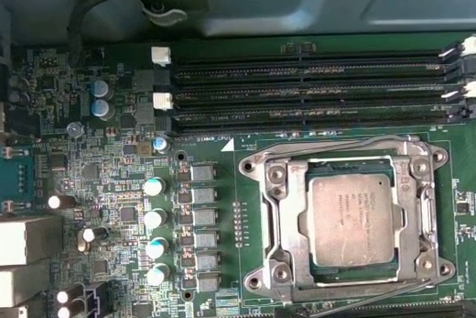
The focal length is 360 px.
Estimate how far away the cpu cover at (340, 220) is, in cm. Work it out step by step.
True size ≈ 8.2 cm
Edges: (262, 226), (434, 213)
Size in the image = sqrt((434 - 262)^2 + (226 - 213)^2) = 172 px
Depth = focal length * true size / size in the image = 360 * 8.2 / 172 = 17.2 cm
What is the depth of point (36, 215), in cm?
16.8
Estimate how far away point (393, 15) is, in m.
0.165
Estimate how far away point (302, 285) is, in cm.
16.9
